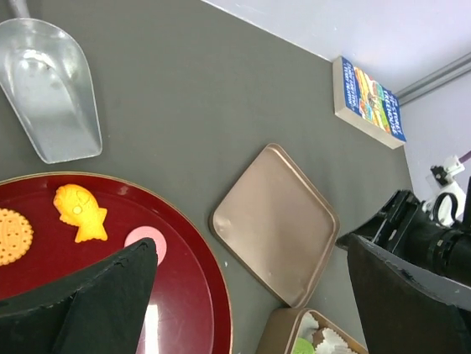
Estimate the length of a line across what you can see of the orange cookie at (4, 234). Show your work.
Actual span ≈ 4.6 cm
Edge pixels: (4, 209), (4, 264)
Span in the image = 264 − 209 = 55 px
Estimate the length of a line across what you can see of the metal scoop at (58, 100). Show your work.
Actual span ≈ 14.1 cm
Edge pixels: (15, 18), (88, 156)
Span in the image = √((88 − 15)² + (156 − 18)²) = 156 px
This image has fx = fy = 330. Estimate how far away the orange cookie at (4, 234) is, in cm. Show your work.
Depth = focal length × actual span / span in the image = 330 × 4.6 / 55 = 27.6 cm
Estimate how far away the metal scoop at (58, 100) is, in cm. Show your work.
Depth = focal length × actual span / span in the image = 330 × 14.1 / 156 = 29.8 cm
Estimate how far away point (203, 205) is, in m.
0.413
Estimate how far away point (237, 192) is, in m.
0.448
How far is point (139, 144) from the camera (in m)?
0.383
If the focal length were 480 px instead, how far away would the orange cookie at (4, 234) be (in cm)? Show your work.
Depth = focal length × actual span / span in the image = 480 × 4.6 / 55 = 40.1 cm
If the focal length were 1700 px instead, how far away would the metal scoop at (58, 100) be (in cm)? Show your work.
Depth = focal length × actual span / span in the image = 1700 × 14.1 / 156 = 153.7 cm
